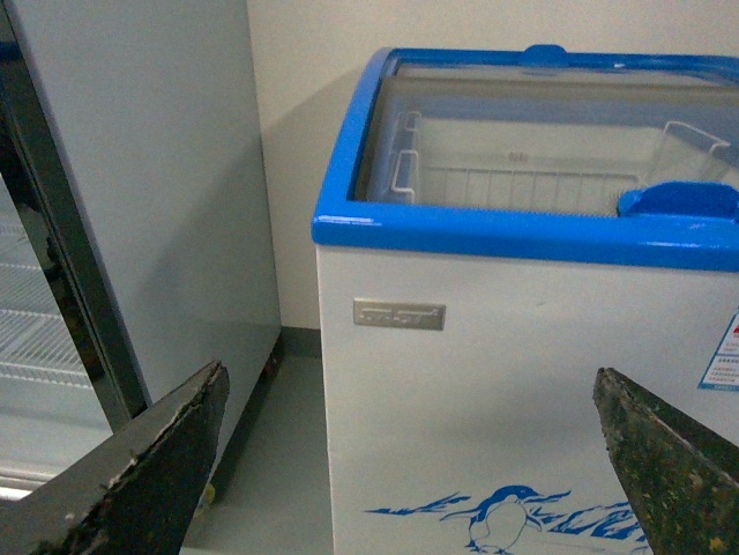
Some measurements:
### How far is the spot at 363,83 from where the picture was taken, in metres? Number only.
0.573

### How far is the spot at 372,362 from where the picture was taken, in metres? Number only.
0.405

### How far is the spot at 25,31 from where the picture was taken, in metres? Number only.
0.398

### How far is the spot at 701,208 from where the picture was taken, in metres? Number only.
0.332

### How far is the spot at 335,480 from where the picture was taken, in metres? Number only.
0.497

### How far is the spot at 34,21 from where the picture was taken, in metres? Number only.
0.405

